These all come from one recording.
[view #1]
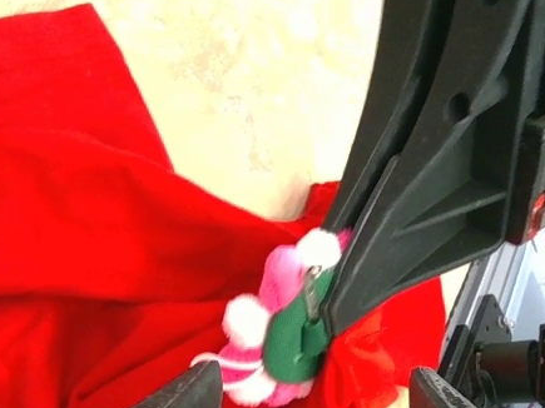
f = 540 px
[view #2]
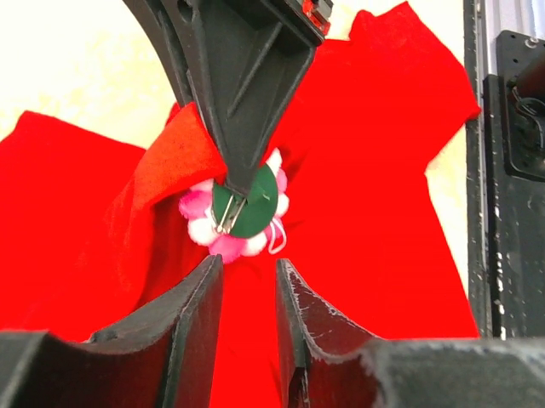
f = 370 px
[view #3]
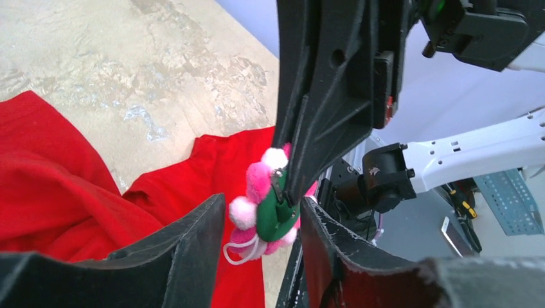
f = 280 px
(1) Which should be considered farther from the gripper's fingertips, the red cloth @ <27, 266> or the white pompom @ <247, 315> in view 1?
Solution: red cloth
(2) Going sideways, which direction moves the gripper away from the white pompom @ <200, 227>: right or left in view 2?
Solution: right
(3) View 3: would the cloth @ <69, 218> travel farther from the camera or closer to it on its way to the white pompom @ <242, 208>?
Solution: closer
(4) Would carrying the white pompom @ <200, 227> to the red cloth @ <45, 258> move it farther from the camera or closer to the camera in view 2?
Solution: farther
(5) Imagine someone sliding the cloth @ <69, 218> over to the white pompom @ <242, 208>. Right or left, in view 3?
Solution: right
